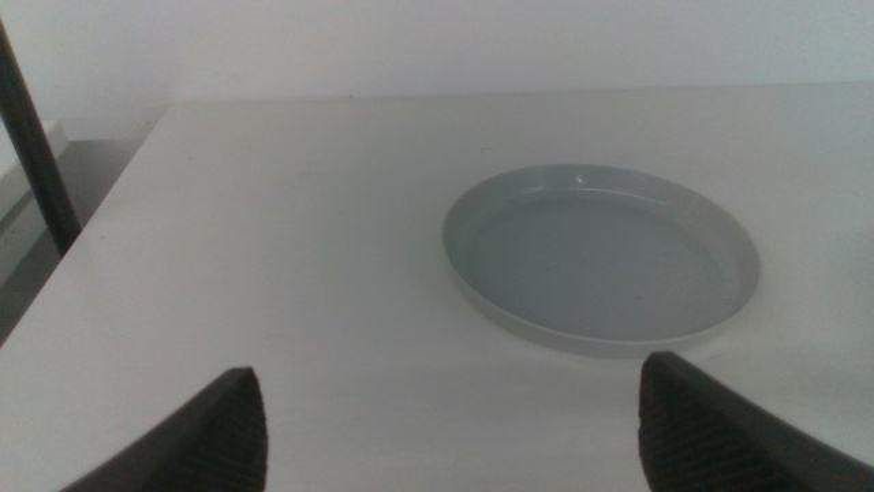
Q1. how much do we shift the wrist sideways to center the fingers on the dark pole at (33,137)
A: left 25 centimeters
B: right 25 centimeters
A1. A

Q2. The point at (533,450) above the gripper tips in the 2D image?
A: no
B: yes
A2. A

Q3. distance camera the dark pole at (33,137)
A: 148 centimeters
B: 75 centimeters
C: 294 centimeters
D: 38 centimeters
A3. D

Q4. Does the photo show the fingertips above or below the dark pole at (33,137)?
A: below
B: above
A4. A

